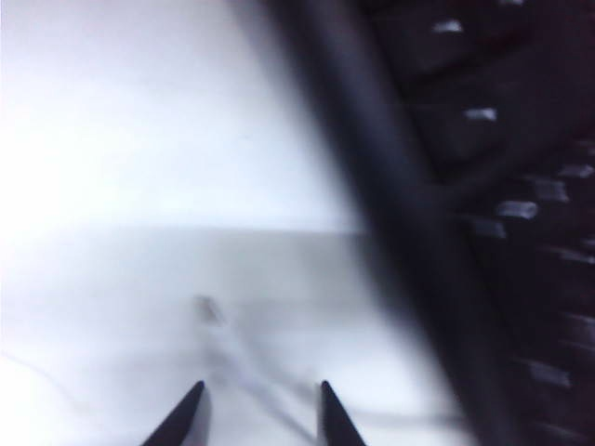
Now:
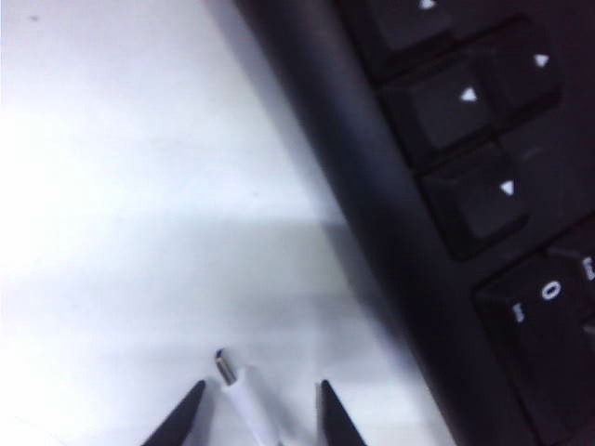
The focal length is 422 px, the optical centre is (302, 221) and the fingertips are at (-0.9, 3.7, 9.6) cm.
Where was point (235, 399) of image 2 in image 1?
[224, 340]
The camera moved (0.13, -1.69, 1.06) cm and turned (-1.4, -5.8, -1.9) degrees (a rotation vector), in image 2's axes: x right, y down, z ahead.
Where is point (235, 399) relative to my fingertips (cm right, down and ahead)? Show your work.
Same point in image 1: (224, 340)
Lens distortion: small
Without the rotation = (224, 340) rotated by (1.4, 5.8, 1.9) degrees = (264, 325)
Parallax in y = 325 - 399 = -74 px
Pixels from centre = 325 - 221 = 104 px
Depth = (focal length * move down - pixels from centre * move ahead) / parallax = (422 * (-1.69) - 104 * 1.06) / (-74) = (-713.18 - 110.24) / (-74) = -823.42 / (-74) = 11.1 cm
Right of the camera = (x - centre x) * depth / focal length = (235 - 302) * 11.1 / 422 = -1.8 cm
Down from the camera = (y - centre y) * depth / focal length = (399 - 221) * 11.1 / 422 = 4.7 cm
From the fingertips = (right, down, depth) - fingertips = (-1.8, 4.7, 11.1) - (-0.9, 3.7, 9.6) = (-0.9, 1.0, 1.5) cm
Would closing now pinch that exact spot? maybe
